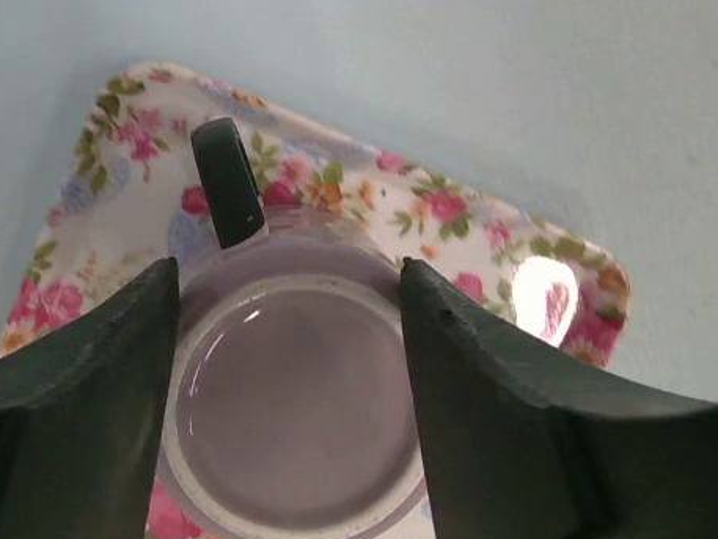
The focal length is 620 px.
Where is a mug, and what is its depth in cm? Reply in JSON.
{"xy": [288, 456], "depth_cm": 14.3}
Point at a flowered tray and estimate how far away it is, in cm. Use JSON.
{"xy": [131, 208], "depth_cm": 23.1}
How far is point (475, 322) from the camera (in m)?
0.103
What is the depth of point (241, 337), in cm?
14.0
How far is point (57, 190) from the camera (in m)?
0.228
